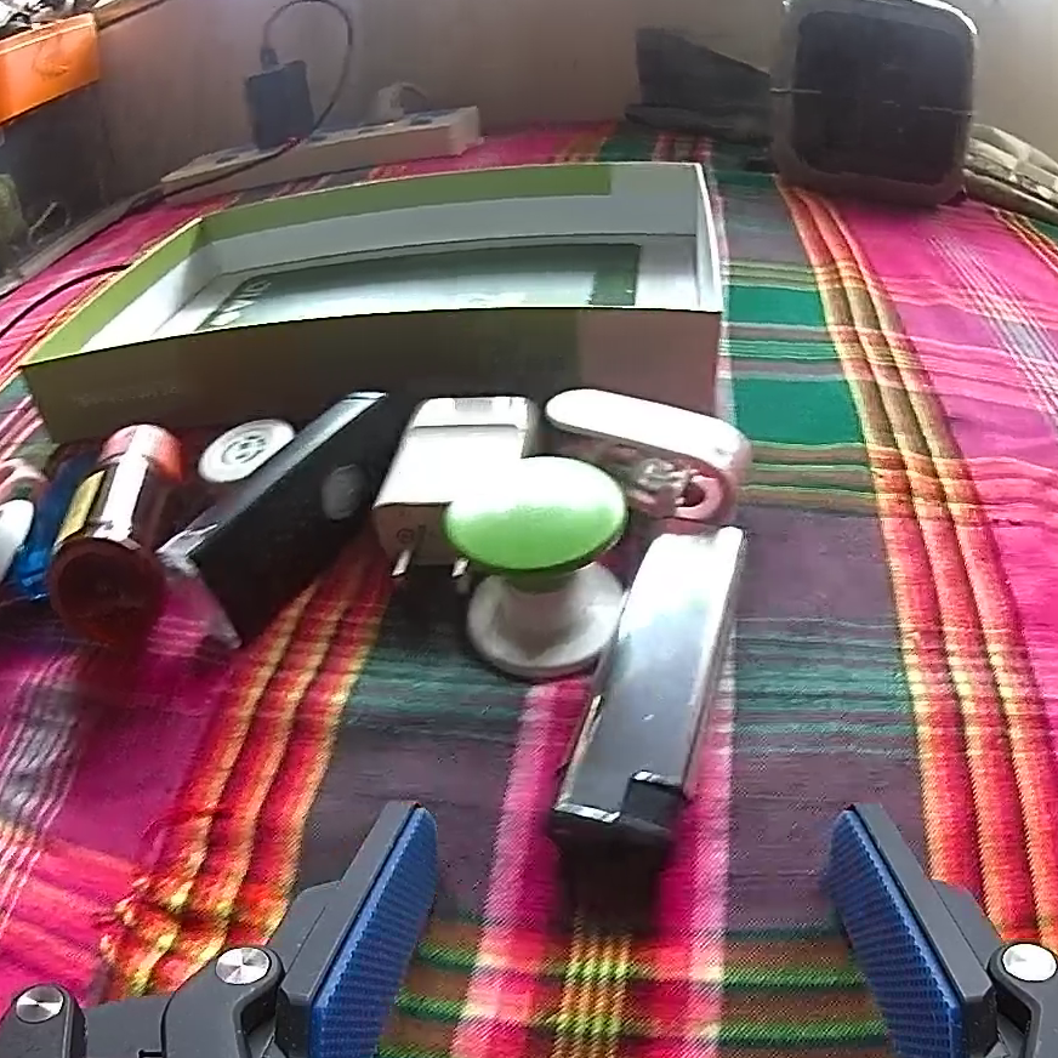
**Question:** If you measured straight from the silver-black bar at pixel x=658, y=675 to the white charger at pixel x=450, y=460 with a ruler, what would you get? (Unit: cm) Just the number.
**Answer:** 7.1

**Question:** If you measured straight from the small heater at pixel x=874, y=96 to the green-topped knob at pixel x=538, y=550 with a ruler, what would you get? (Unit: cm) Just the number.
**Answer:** 36.9

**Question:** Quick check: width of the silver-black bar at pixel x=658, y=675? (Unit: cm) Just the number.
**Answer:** 2.2

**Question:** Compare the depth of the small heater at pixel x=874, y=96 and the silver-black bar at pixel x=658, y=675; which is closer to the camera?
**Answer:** silver-black bar

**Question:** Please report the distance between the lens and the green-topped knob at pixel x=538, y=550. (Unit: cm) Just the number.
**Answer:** 13.2

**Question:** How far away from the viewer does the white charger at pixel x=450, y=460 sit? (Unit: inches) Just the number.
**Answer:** 6.5

